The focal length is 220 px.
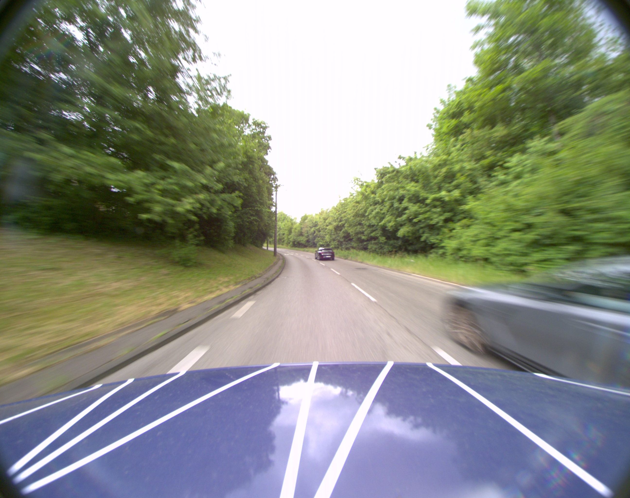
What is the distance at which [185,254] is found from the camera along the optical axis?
8.91 meters

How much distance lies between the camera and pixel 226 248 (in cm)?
1403

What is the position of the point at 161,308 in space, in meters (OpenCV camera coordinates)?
(-3.67, 1.35, 5.23)

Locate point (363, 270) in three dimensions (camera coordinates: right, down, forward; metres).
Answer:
(3.17, 1.26, 14.93)

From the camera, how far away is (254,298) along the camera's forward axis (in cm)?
742

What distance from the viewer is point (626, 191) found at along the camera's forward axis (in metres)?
4.77

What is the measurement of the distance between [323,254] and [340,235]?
839cm

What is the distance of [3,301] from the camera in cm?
413

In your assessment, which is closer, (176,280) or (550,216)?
(550,216)

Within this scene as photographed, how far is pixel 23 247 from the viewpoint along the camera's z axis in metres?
6.11

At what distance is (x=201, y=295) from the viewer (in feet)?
21.6

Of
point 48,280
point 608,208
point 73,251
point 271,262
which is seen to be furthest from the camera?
point 271,262

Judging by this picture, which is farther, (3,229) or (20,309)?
(3,229)

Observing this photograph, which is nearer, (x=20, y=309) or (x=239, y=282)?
(x=20, y=309)

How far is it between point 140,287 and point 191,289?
1.26 m

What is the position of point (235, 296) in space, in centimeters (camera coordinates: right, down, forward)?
(-261, 144, 715)

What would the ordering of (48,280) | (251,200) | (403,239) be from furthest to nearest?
1. (403,239)
2. (251,200)
3. (48,280)

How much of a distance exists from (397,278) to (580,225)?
6296mm

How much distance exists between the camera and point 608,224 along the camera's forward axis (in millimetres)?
4653

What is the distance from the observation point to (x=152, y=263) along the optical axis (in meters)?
7.97

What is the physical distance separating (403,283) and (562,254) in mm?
4769

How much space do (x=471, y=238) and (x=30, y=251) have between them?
14.7 meters

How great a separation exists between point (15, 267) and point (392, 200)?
16.9 meters
